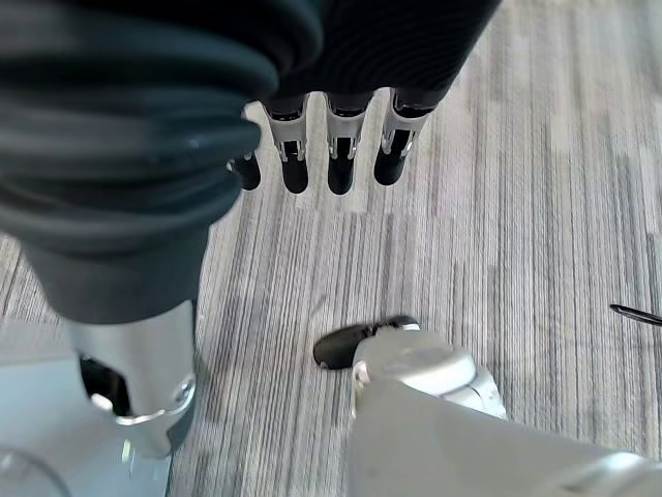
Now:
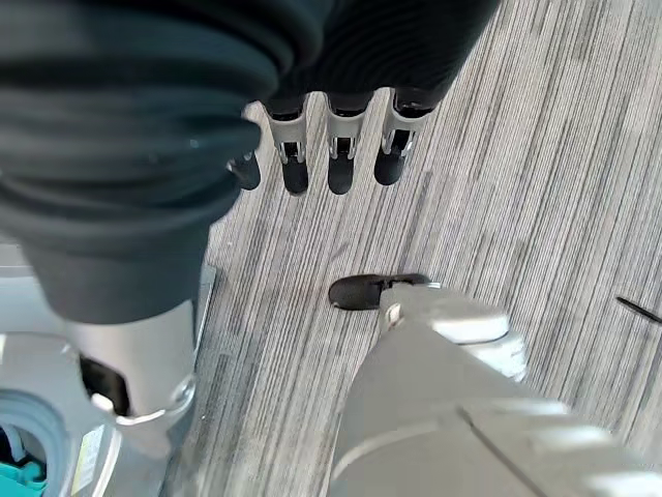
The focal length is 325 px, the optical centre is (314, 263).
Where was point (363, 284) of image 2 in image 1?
[348, 336]
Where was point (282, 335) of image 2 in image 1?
[269, 414]
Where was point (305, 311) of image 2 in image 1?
[291, 379]
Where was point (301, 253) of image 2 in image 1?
[278, 314]
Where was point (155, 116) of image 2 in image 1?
on the gripper
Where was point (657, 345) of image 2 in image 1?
[654, 346]
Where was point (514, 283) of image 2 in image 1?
[497, 310]
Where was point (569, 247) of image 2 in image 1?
[538, 265]
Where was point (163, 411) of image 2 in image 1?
on the gripper
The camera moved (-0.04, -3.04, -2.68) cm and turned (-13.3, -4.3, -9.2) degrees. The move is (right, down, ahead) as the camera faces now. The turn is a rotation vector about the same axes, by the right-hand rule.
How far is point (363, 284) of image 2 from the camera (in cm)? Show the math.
In image 1: (348, 336)
Lens distortion: small
Corrected for the turn = (348, 336) rotated by (13.3, 4.3, 9.2) degrees = (366, 266)
Shift in y = 266 - 284 = -18 px
Pixels from centre = 266 - 263 = 3 px
Depth = (focal length * move down - pixels from centre * move ahead) / shift = (325 * (-3.04) - 3 * (-2.68)) / (-18) = (-988 - (-8.04)) / (-18) = -979.96 / (-18) = 54.4 cm
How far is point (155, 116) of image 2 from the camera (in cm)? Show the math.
In image 1: it moves with the camera, so can't triangulate
Depth by eye ~ 4.4 cm
